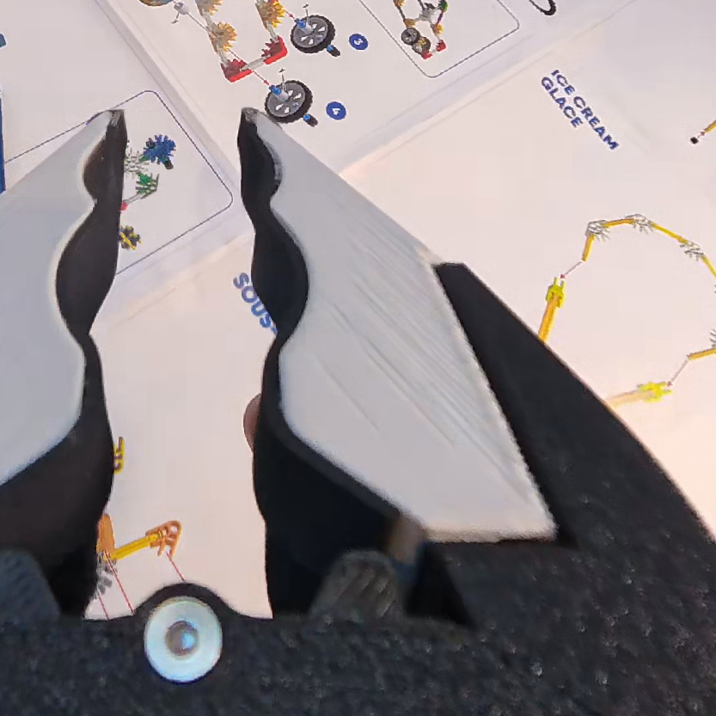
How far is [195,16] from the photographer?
20.5 cm

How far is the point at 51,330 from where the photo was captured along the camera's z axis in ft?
0.26

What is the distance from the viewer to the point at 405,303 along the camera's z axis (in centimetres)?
9.3

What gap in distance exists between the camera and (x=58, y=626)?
0.06 metres

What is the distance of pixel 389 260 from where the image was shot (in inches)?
3.86

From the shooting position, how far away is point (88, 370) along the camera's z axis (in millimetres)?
76

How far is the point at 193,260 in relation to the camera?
18.9 centimetres

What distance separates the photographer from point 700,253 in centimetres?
26.0

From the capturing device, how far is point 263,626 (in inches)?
2.30
